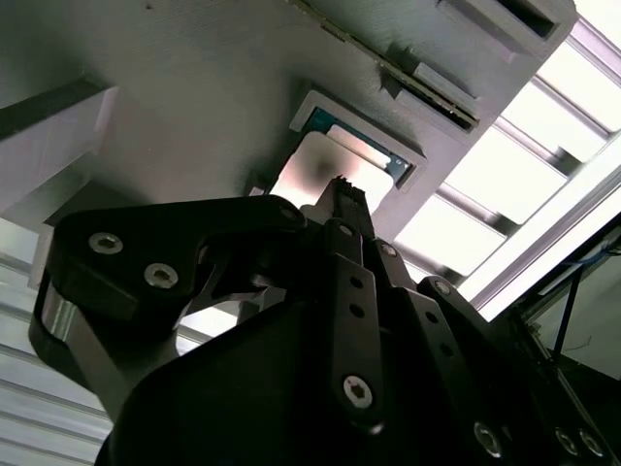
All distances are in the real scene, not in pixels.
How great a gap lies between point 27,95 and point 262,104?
9.6 cm

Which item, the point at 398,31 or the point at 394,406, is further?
the point at 398,31

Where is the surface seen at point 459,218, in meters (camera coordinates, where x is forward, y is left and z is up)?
(0.193, -0.076, 0.006)

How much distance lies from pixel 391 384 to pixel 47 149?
129mm

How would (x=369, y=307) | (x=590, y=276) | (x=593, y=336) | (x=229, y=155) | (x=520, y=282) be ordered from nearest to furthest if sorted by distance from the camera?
(x=369, y=307)
(x=229, y=155)
(x=520, y=282)
(x=590, y=276)
(x=593, y=336)

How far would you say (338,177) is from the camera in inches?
6.28

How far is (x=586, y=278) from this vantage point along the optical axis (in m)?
1.116

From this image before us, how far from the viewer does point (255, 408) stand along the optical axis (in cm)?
6.2

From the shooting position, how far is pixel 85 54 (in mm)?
146

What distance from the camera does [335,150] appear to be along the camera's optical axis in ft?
0.504

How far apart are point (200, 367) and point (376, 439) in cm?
3.1

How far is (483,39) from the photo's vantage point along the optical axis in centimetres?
14.2

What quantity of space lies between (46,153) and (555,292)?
1361 millimetres

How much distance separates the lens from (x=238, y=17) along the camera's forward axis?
0.138 meters

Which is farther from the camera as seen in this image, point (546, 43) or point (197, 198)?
point (197, 198)

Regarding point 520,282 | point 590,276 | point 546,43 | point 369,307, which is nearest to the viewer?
point 369,307

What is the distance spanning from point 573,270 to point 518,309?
0.960 feet

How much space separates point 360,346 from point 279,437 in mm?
24

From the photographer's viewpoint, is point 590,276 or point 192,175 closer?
point 192,175

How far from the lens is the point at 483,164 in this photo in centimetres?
17.7

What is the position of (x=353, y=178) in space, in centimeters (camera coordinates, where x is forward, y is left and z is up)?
(16.0, -1.8, 2.2)

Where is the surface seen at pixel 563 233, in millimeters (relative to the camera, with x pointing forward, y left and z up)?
(198, -132, -1)

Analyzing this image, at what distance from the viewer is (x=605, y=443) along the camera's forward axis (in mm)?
81
